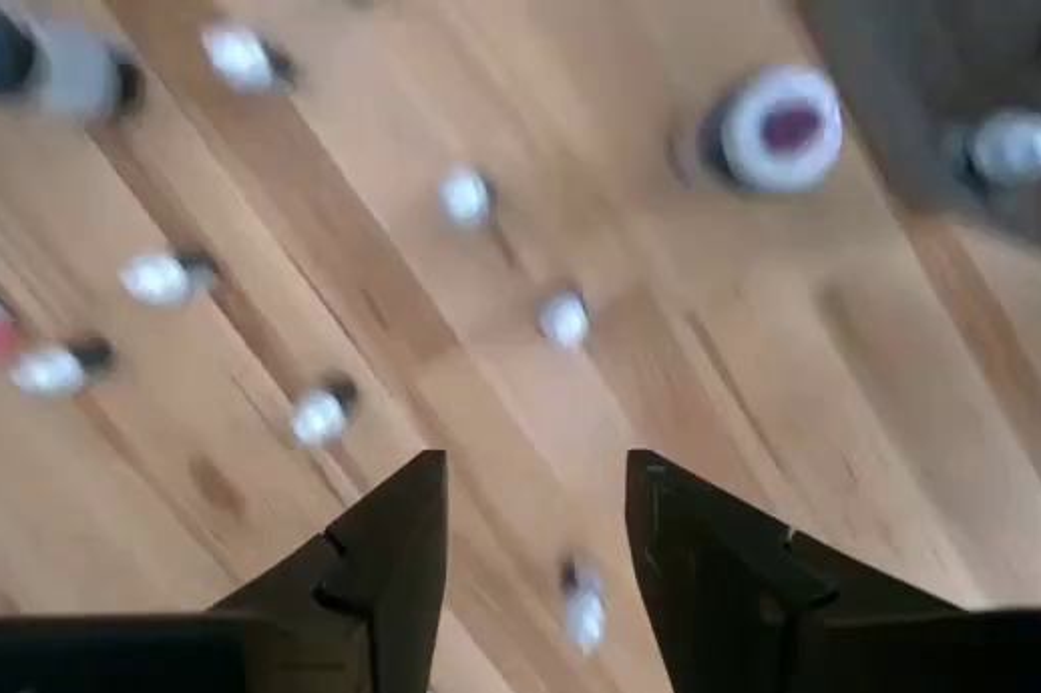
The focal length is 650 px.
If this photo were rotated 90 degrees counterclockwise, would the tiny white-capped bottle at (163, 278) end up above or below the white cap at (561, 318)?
Below
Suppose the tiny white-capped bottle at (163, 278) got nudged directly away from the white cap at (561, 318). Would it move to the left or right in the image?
Left
